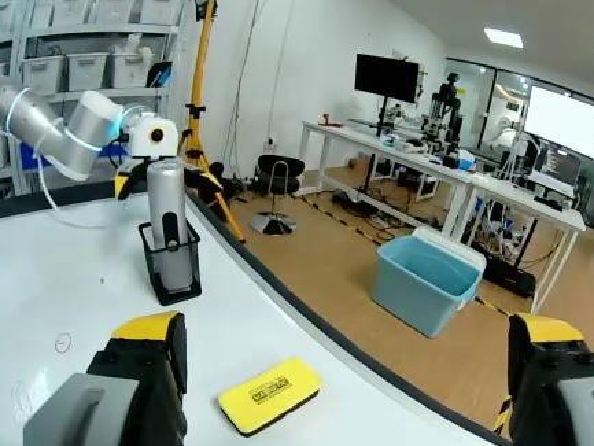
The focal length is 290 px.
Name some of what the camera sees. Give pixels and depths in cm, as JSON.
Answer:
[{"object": "eraser", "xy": [269, 394], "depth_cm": 26.3}]

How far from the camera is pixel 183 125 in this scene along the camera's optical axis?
2321 millimetres

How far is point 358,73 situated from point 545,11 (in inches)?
97.37

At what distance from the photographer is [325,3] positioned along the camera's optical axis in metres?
2.563

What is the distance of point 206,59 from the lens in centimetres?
215.7

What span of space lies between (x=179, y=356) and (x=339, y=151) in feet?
13.000

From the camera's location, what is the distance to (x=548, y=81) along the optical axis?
127.59 inches

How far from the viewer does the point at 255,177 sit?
9.620ft

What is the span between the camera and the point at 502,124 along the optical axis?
2178 mm

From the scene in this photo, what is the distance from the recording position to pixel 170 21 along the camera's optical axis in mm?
1449

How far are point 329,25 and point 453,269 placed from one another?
290.0 centimetres

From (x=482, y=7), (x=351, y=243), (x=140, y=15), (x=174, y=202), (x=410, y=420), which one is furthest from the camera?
(x=482, y=7)

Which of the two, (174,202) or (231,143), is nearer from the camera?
(174,202)

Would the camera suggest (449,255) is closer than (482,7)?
Yes

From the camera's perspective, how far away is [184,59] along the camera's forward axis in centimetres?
205.2

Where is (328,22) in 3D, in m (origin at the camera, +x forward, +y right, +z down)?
(2.718, 0.275, -2.272)

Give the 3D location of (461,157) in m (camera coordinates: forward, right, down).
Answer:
(1.699, 1.111, -0.437)

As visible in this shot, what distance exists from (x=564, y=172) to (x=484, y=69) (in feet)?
13.953
